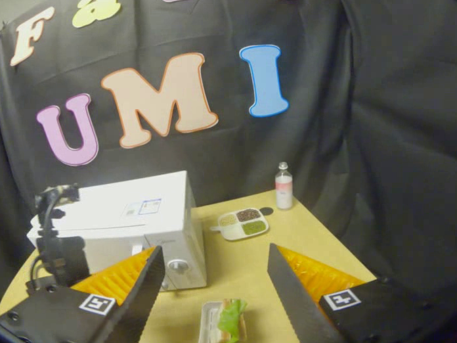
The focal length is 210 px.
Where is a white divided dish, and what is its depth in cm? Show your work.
Position in the image: (241, 223)
Opposite edges: (218, 230), (265, 218)
Size in pixels = sqrt((265 - 218)^2 + (230 - 218)^2) = 49 px
Real size: about 16.2 cm
Depth = focal length * real size / size in pixels = 210 * 16.2 / 49 = 69.4 cm
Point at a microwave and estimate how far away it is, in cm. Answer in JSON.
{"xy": [148, 219], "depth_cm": 39.9}
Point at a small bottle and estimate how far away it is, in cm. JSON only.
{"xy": [283, 186], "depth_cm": 68.7}
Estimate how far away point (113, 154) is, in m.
0.734
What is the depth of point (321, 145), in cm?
84.0
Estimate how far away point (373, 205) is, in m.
0.753
